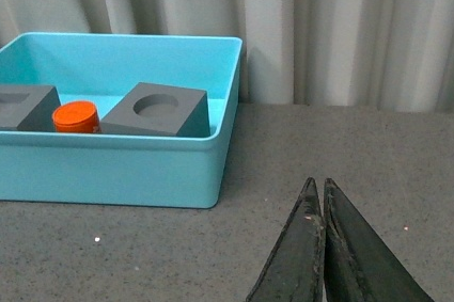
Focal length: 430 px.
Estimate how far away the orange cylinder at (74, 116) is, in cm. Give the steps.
True size ~ 4.7 cm
Edge pixels: (52, 116), (97, 116)
Apparent size = 97 - 52 = 45 px
Distance = focal length * true size / apparent size = 430 * 4.7 / 45 = 44.9 cm
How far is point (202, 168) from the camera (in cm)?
42.1
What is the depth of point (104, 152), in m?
0.414
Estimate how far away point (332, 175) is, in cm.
50.6
